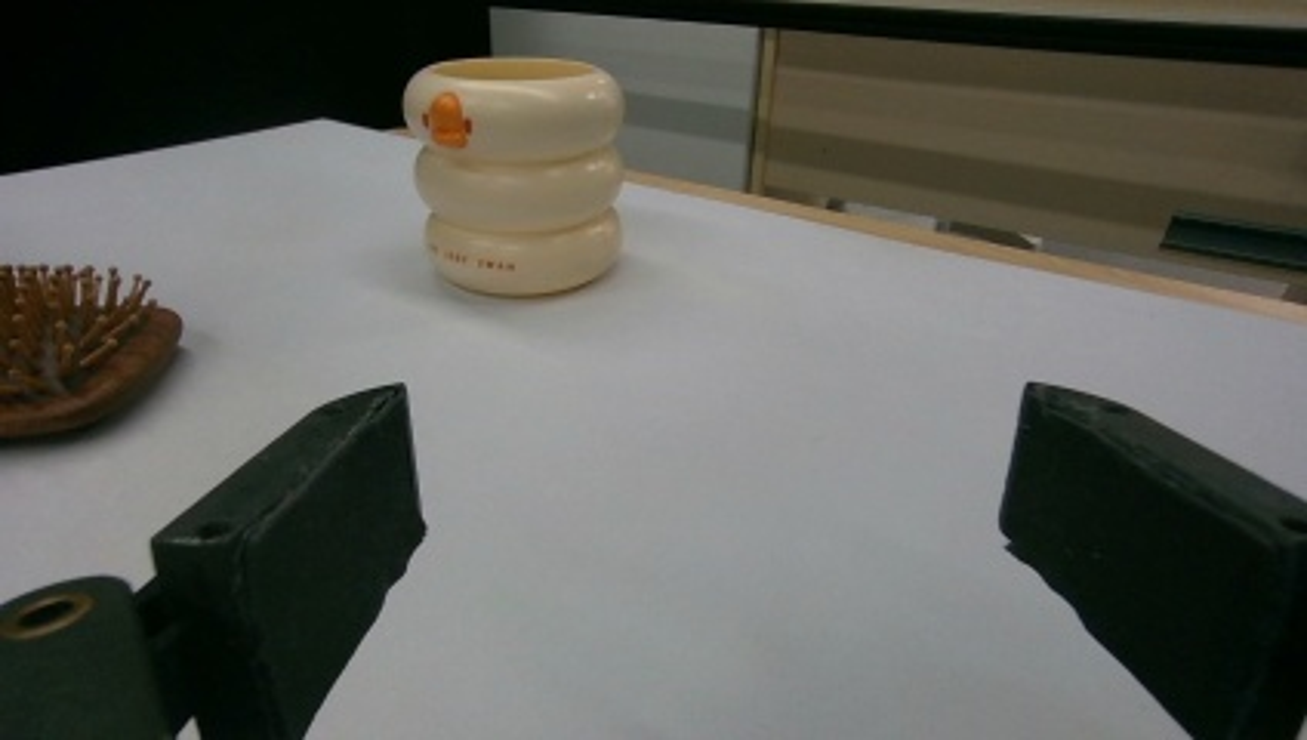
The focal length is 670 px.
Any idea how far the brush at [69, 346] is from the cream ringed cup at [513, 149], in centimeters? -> 17.4
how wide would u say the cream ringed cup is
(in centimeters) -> 9.7
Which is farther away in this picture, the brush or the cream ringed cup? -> cream ringed cup
